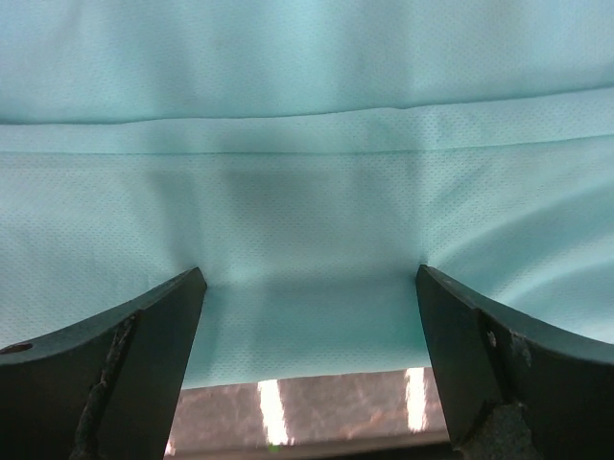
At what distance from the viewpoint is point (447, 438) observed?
0.186 metres

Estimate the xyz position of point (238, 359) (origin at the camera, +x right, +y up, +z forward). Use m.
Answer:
(-0.029, -0.051, 0.149)

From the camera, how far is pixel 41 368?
0.205 feet

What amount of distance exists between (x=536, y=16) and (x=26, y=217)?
192 mm

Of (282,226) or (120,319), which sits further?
(282,226)

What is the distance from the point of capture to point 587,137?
0.135m

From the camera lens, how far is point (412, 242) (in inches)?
5.65

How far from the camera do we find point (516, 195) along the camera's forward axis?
140 millimetres

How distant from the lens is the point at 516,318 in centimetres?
9.2

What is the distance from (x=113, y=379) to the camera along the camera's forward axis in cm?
8.4

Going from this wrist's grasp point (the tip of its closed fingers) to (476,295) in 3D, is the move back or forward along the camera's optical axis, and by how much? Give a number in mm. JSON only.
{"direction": "back", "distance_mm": 39}

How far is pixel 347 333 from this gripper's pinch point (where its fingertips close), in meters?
0.027

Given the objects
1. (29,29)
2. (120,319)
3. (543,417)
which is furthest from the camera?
(29,29)

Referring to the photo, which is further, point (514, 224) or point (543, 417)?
point (514, 224)

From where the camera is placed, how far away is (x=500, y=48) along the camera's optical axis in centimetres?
12.8

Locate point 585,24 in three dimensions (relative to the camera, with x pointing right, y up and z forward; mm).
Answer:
(93, 70, 126)

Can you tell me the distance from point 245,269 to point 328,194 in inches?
1.69

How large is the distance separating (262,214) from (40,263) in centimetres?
8.5

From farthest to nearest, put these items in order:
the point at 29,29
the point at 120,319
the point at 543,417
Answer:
1. the point at 29,29
2. the point at 120,319
3. the point at 543,417

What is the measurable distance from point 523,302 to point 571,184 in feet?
0.163

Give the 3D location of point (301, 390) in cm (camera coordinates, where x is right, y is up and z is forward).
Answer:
(-0.5, -7.5, 17.6)

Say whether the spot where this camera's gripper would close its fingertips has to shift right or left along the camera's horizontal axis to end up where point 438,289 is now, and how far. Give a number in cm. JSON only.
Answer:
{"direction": "right", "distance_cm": 4.3}

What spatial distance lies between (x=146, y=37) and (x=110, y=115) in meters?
0.029

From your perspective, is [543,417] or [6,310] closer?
[543,417]

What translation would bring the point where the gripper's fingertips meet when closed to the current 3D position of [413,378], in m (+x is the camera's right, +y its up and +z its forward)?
(0.048, -0.049, 0.024)

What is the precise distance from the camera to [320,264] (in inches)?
5.66

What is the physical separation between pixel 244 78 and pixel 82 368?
0.100 metres
